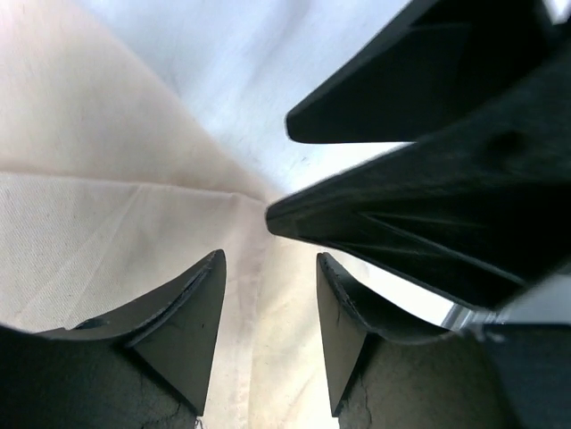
| the surface at column 533, row 156 camera range | 6.5 cm |
| the surface at column 85, row 139 camera range | 16.3 cm |
| the surface at column 268, row 33 camera range | 22.4 cm |
